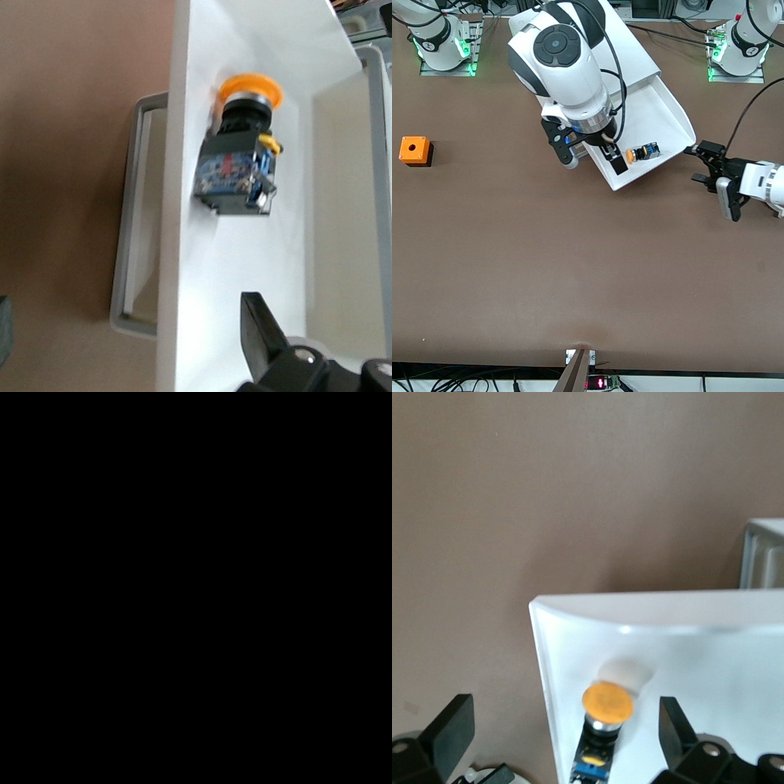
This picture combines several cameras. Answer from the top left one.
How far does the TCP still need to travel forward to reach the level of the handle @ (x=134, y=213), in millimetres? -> It's 306 mm.
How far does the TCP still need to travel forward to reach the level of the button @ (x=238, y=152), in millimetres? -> It's 53 mm.
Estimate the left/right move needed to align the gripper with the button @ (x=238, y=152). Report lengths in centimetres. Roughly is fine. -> About 6 cm right, I think.
